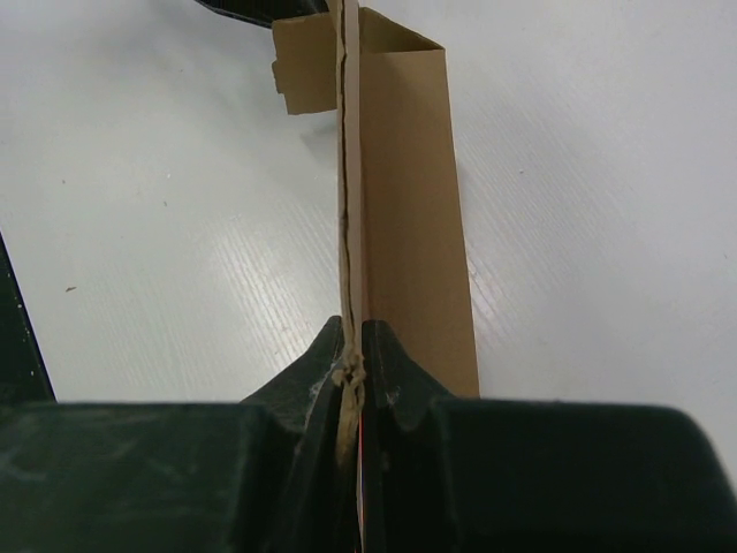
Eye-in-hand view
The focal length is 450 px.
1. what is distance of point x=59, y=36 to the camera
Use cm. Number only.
41.4
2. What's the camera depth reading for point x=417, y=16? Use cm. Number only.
34.4
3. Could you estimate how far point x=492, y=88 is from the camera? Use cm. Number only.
32.1
